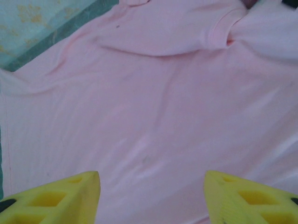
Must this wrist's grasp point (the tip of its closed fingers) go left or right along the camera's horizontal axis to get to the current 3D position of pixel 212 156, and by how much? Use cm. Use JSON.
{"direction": "right", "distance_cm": 7.8}

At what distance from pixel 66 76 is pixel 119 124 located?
0.170m

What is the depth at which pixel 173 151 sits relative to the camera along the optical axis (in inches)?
9.98

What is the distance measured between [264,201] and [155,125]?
0.208 metres

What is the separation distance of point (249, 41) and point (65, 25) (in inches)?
14.77

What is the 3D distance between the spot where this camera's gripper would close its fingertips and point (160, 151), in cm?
17.0

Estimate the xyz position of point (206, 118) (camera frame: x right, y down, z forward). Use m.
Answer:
(0.075, 0.010, 0.244)

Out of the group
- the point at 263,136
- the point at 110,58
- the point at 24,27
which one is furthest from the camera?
the point at 24,27

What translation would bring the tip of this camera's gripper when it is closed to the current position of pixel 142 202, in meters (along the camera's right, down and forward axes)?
(-0.013, 0.096, 0.164)

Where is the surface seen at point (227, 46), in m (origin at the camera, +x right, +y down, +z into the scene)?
(0.106, -0.089, 0.252)

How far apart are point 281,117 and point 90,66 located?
315 mm

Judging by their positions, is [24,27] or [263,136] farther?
[24,27]

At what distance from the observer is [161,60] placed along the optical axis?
0.288 m

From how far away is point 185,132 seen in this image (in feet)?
0.829

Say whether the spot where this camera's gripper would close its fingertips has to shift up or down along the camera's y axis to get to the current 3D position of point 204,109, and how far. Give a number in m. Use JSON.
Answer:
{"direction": "up", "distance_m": 0.037}

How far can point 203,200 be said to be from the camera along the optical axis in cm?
22.6

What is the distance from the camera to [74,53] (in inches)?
14.69

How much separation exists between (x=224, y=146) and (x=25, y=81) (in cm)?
44.6

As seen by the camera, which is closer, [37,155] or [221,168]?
[221,168]

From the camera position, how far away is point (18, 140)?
15.45 inches

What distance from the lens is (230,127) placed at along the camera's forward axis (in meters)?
0.230

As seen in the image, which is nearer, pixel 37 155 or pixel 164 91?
pixel 164 91

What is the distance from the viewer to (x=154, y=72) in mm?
290

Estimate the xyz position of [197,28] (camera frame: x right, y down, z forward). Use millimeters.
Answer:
(71, -124, 274)

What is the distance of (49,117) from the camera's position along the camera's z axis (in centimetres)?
36.7

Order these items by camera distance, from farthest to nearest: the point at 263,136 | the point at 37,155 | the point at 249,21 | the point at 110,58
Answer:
1. the point at 37,155
2. the point at 110,58
3. the point at 249,21
4. the point at 263,136

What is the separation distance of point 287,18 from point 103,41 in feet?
0.943
